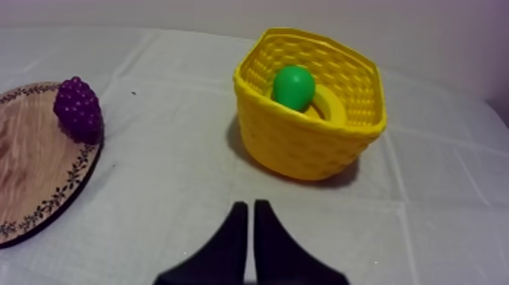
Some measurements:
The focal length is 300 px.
the basket at (303, 144) how wide
In centimetres, please. 16.3cm
How far into the scene is the banana at (334, 106), counting from the camera (centimetres)? 42.7cm
How far back from the lens is the basket at (303, 144) (centimetres)? 29.8cm
How far is the board at (31, 159) from me, looking through this camera (centimetres)? 29.2cm
How far is the grapes at (78, 110) from where the picture was taken (centimetres)? 30.1cm
